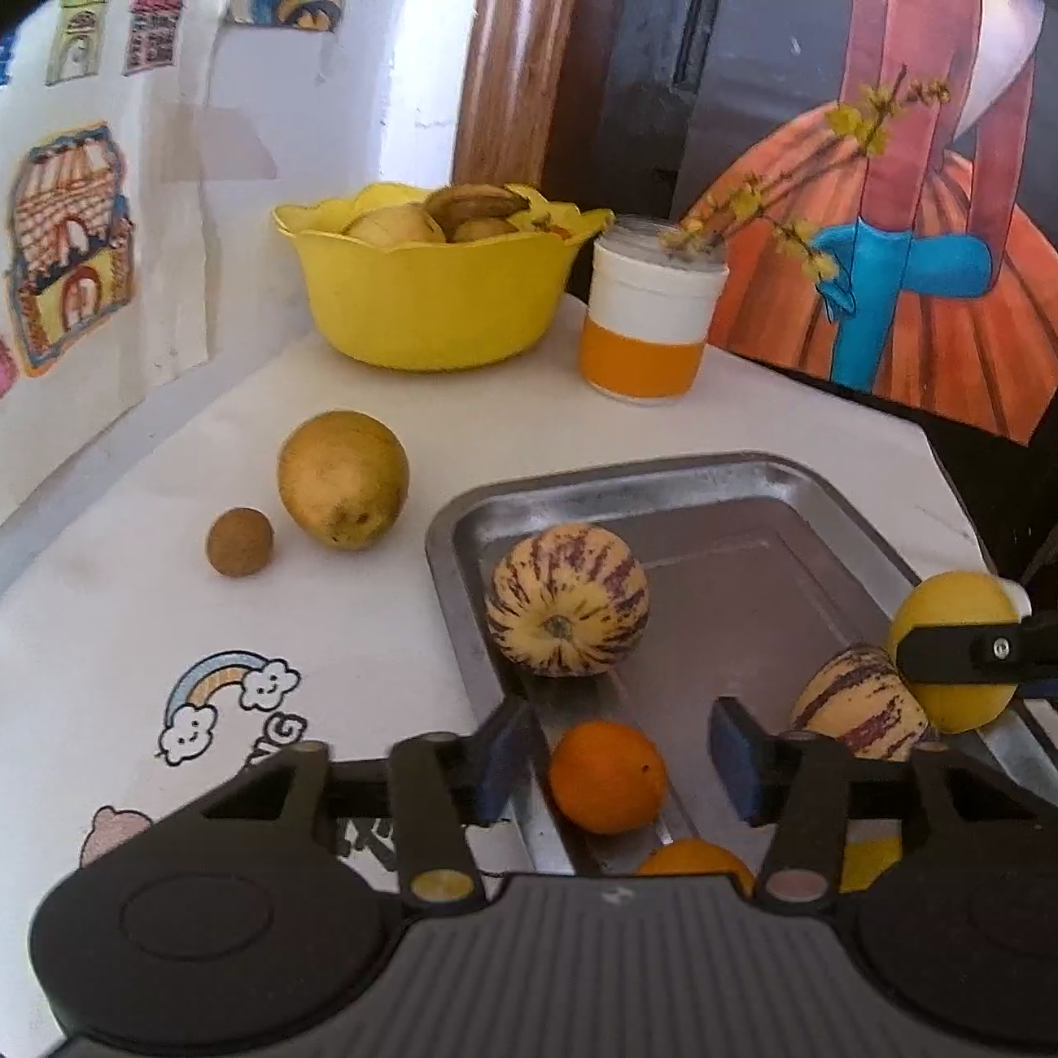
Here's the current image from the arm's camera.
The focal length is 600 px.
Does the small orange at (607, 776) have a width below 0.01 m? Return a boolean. false
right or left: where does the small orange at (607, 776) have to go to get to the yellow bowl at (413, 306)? left
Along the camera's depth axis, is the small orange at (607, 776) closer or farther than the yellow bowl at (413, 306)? closer
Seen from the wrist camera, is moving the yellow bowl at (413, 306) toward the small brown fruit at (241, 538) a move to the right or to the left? left
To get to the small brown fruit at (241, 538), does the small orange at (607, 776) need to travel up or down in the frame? up
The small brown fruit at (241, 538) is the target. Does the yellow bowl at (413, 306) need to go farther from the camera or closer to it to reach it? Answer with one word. closer
